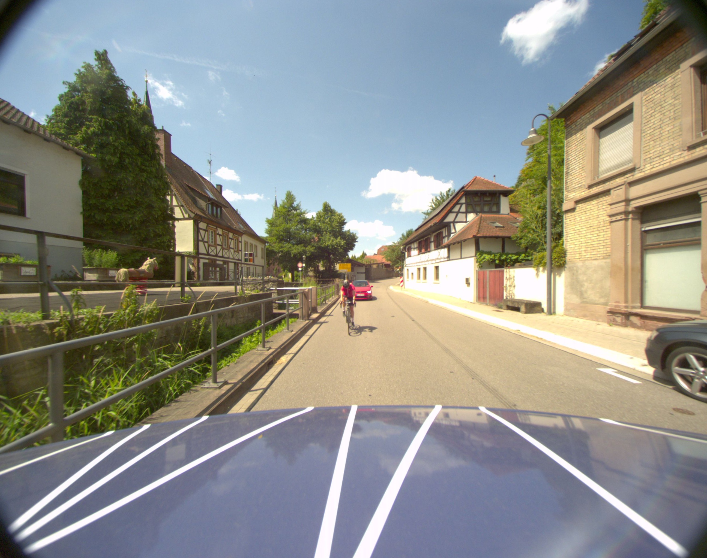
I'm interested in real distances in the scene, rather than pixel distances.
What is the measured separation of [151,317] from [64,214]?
13248 millimetres

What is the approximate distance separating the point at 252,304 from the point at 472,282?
40.0 ft

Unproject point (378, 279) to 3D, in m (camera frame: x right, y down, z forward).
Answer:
(5.27, -0.45, 55.49)

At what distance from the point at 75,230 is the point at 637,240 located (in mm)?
21738

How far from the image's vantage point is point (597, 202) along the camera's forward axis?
743cm

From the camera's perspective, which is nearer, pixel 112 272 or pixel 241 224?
pixel 112 272

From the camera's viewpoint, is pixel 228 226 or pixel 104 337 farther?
pixel 228 226

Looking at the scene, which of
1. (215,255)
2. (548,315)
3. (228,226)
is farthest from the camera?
(228,226)

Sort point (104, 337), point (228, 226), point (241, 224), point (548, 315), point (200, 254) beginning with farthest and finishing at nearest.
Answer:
point (241, 224)
point (228, 226)
point (200, 254)
point (548, 315)
point (104, 337)

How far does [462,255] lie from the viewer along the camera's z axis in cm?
1604

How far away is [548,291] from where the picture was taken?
8858 mm

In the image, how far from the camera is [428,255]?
22.2 metres

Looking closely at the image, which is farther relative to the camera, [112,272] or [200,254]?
[200,254]

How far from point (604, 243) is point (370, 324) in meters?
7.44

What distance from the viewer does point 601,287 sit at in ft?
24.0

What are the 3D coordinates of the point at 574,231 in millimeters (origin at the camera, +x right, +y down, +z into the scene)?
(7275, -1671, 8233)

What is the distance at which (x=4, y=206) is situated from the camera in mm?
12104

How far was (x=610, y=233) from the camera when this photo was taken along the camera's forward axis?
7.04m

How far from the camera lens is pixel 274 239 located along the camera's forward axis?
39.1 m

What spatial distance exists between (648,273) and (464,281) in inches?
355

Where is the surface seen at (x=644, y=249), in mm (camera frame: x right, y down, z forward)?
(7573, -845, 6491)

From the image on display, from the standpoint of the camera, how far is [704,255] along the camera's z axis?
16.9 feet

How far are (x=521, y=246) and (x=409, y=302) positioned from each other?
22.4 ft
